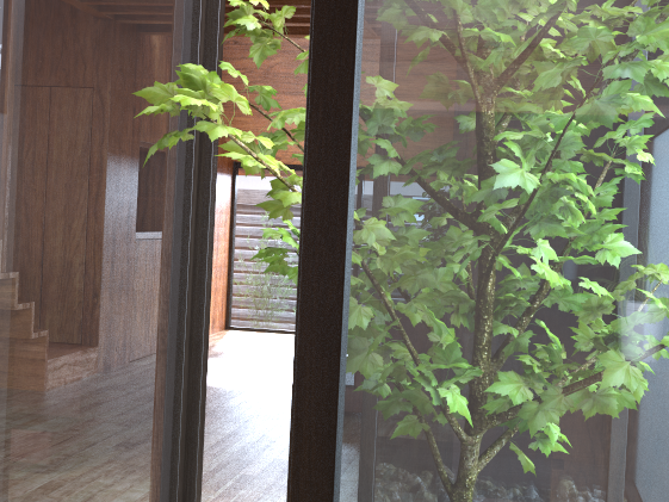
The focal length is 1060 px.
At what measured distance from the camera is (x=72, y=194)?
242 cm

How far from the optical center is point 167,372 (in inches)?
124

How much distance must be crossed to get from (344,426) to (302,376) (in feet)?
0.23

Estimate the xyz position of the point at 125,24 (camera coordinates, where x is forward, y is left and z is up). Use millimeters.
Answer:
(2679, 531, 577)

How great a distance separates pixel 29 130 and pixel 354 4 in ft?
4.28

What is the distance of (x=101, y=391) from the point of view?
2.67 meters

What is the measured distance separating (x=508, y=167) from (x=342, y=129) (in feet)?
0.56

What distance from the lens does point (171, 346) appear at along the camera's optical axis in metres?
3.18

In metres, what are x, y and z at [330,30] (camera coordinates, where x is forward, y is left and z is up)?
(1.07, 0.00, 0.22)

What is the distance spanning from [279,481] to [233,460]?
378 millimetres

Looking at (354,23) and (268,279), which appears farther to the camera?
(268,279)

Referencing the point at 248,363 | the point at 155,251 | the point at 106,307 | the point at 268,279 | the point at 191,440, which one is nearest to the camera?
the point at 106,307

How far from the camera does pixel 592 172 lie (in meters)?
1.05

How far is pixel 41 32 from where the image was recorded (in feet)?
7.28

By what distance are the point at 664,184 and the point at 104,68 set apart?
180 centimetres

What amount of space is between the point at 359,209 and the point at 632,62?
307mm

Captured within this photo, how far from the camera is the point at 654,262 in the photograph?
3.41 ft

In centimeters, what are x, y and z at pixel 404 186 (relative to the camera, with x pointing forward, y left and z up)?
(108, -7, 7)

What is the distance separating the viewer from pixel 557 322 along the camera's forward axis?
1.06 m

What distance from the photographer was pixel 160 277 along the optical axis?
305cm

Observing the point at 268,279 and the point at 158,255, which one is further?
the point at 268,279

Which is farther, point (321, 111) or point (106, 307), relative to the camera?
point (106, 307)

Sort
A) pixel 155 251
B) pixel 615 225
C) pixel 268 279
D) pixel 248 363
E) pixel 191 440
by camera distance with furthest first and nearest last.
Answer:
pixel 268 279
pixel 248 363
pixel 191 440
pixel 155 251
pixel 615 225
